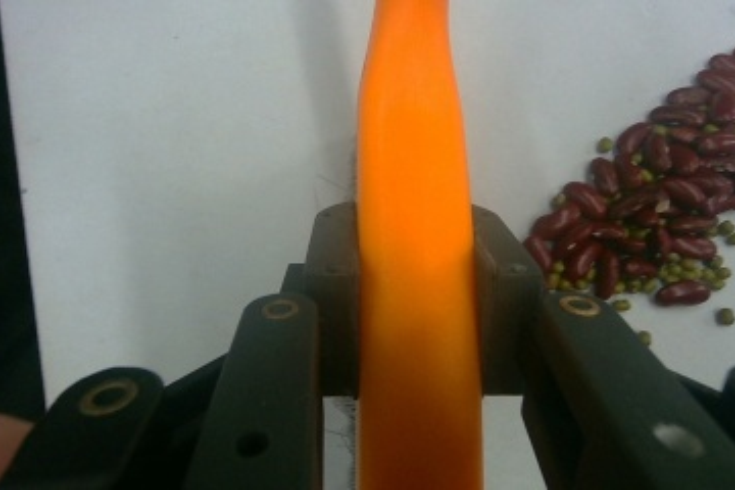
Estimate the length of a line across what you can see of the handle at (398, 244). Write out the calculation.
Actual size: about 2.2 cm
Opposite edges: (358, 245), (472, 244)
Size in the image = sqrt((472 - 358)^2 + (245 - 244)^2) = 114 px
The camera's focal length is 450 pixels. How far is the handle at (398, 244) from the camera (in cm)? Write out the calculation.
Depth = focal length * actual size / size in the image = 450 * 2.2 / 114 = 8.7 cm
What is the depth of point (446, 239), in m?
0.085
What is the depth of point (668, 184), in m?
0.148
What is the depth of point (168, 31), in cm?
17.3
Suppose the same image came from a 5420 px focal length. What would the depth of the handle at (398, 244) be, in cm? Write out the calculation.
Depth = focal length * actual size / size in the image = 5420 * 2.2 / 114 = 104.6 cm
